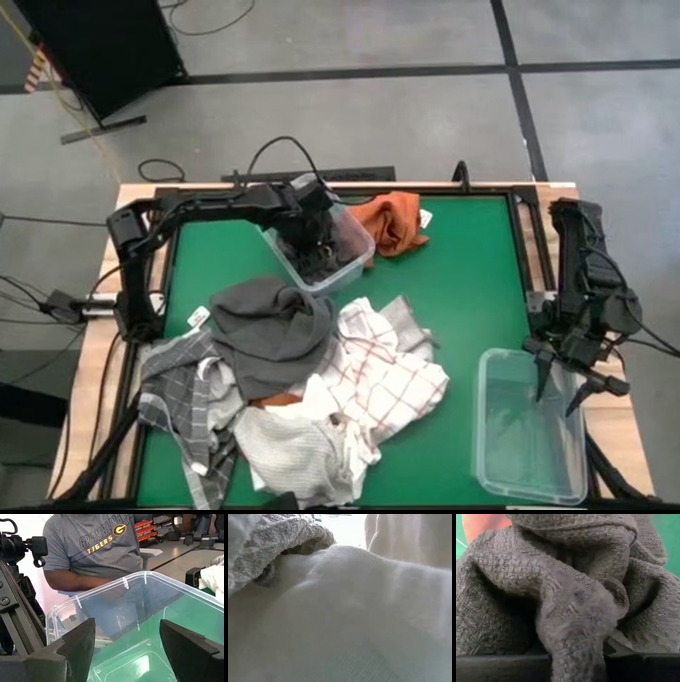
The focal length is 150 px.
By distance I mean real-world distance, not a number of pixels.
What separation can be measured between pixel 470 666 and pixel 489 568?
0.118 feet

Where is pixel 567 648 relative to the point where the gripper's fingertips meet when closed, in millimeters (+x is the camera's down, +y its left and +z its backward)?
(-4, 1, 59)

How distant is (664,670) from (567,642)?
2.7cm

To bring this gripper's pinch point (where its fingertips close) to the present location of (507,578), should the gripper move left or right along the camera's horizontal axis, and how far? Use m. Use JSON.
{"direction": "left", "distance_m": 0.024}

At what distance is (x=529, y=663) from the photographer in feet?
0.112

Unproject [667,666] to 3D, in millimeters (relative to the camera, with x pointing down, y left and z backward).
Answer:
(16, -23, -37)

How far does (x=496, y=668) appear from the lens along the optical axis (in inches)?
1.34

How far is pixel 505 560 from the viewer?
0.057m

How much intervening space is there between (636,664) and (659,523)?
0.524 ft

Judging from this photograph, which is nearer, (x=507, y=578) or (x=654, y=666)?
(x=654, y=666)

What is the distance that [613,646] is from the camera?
67 mm

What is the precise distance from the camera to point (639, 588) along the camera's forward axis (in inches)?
3.86

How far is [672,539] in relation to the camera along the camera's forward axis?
0.156 meters

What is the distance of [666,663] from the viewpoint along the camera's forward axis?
1.44 inches

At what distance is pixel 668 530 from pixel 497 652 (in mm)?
181

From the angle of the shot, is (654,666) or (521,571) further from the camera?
(521,571)

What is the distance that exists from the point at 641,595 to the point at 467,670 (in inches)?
3.87

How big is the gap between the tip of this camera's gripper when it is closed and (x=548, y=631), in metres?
0.055

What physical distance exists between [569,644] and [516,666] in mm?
21

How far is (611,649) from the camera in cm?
6.3

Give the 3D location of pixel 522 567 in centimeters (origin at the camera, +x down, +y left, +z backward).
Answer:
(-1.2, 1.7, -5.7)

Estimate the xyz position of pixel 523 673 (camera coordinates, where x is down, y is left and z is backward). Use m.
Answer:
(0.018, 0.011, -0.035)

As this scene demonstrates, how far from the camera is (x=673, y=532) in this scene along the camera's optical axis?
0.155m
